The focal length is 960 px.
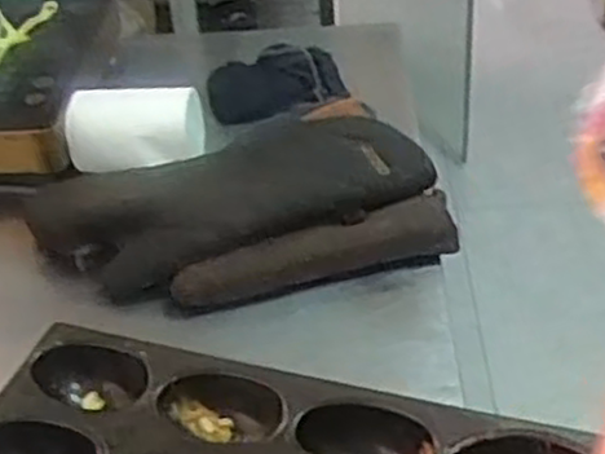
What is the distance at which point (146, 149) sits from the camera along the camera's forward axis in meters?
0.853

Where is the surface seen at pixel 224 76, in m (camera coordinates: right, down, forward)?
(-0.075, -0.143, 0.917)

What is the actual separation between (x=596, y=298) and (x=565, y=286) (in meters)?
0.060

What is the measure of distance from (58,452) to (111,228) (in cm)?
21.4

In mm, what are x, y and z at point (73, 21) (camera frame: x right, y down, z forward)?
(-220, -197, 913)

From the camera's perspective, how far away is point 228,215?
76.0 cm

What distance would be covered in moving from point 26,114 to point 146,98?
0.348ft

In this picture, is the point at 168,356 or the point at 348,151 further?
the point at 348,151

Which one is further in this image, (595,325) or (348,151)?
(595,325)

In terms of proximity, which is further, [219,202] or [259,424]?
[219,202]

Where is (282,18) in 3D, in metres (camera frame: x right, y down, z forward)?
(-0.032, -0.328, 1.518)

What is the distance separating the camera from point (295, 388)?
2.094ft

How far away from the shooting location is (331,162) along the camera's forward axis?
2.650ft

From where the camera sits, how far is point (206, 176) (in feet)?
2.548

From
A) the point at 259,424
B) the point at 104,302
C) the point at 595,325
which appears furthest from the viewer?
the point at 595,325

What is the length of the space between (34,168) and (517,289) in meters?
1.187

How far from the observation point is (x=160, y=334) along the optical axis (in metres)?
0.746

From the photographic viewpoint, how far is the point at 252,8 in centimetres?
145.6

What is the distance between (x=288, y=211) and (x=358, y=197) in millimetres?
60

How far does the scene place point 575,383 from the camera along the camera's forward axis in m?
1.659

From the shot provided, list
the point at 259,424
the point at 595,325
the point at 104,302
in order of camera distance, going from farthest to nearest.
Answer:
the point at 595,325
the point at 104,302
the point at 259,424

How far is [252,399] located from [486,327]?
117.4cm

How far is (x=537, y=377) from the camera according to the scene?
1671mm
